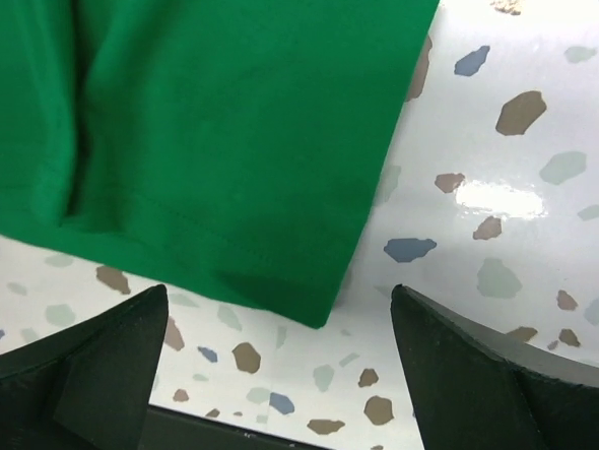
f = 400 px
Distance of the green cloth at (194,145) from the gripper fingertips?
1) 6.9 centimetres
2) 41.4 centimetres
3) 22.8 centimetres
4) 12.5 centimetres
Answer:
1) 6.9 centimetres
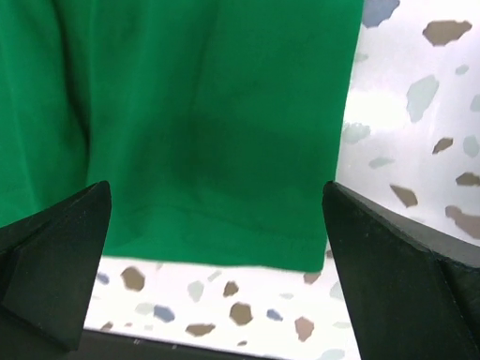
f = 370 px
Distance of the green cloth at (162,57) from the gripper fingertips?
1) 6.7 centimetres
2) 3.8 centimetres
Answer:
1) 6.7 centimetres
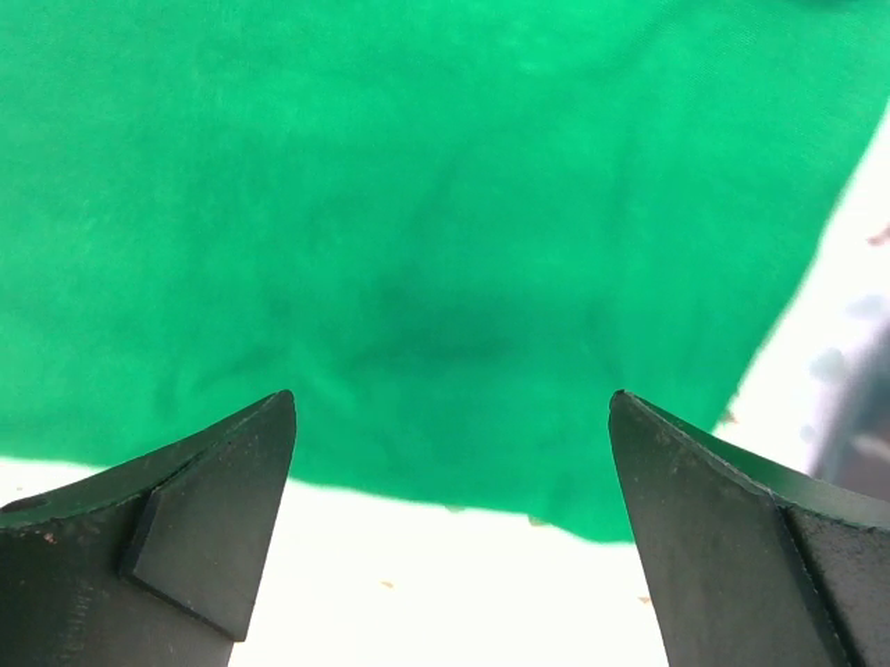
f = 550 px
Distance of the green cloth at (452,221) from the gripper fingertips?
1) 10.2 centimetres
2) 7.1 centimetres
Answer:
2) 7.1 centimetres
